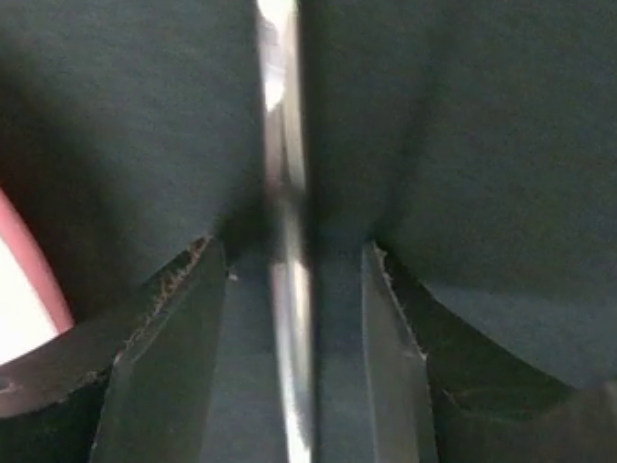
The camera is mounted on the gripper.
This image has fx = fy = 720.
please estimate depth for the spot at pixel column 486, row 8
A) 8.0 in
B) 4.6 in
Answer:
B)
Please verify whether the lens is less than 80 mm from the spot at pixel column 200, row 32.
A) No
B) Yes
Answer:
A)
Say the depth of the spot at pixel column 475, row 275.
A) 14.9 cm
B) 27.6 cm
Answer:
A)
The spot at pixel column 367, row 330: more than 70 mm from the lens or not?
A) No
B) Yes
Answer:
B)
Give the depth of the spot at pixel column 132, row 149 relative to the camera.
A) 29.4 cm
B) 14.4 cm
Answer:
B)
